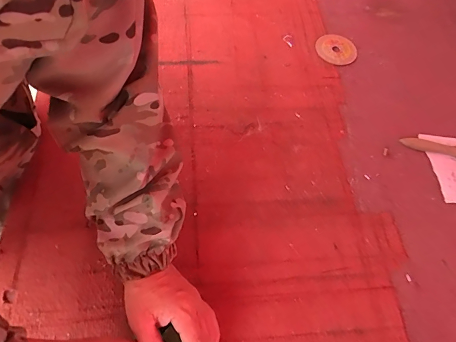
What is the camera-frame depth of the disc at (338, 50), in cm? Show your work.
Edges: (315, 50), (357, 50)
True span across the line of sight: about 8.3 cm
Span in the image = 357 - 315 = 42 px
Focal length: about 350 px
Distance = focal length * true span / span in the image = 350 * 8.3 / 42 = 69.2 cm
